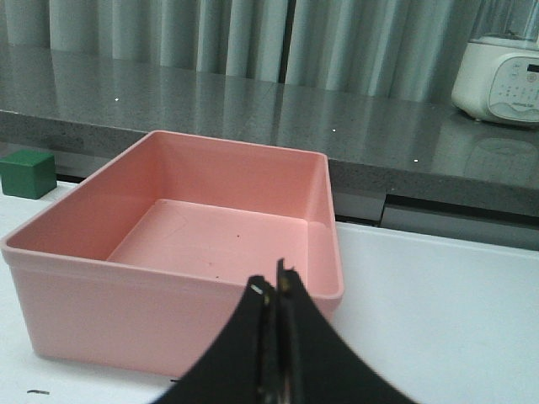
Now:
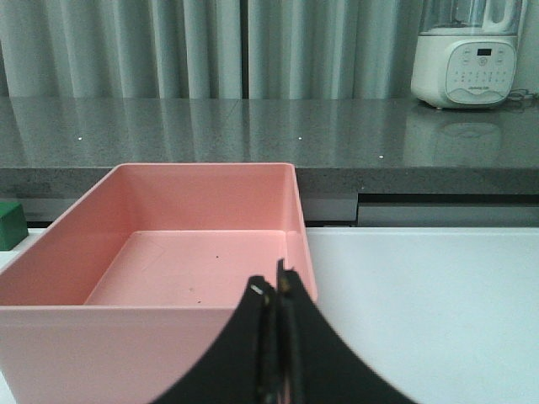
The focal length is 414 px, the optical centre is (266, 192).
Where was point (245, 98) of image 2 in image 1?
[281, 82]
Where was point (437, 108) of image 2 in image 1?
[476, 119]
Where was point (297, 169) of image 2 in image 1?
[330, 161]
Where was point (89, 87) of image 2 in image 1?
[128, 50]
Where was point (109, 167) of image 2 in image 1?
[144, 132]
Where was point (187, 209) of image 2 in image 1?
[213, 185]
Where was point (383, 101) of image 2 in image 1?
[421, 104]
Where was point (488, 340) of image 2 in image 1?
[502, 359]
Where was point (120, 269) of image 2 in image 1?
[142, 233]
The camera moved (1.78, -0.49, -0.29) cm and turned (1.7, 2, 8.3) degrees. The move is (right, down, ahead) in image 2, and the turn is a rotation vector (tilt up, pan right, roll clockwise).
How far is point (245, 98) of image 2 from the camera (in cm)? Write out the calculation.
Match in image 1: (281, 82)
Lens distortion: small
Without the rotation = (281, 82) rotated by (-1.7, -2, -8.3) degrees = (252, 95)
Parallax in x = 252 - 245 = 7 px, too small to triangulate
Depth by eye ≈ 118.6 cm
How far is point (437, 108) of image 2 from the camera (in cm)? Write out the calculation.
Match in image 1: (476, 119)
Lens distortion: small
Without the rotation = (476, 119) rotated by (-1.7, -2, -8.3) degrees = (446, 105)
Parallax in x = 446 - 437 = 9 px, too small to triangulate
Depth by eye ≈ 98.4 cm
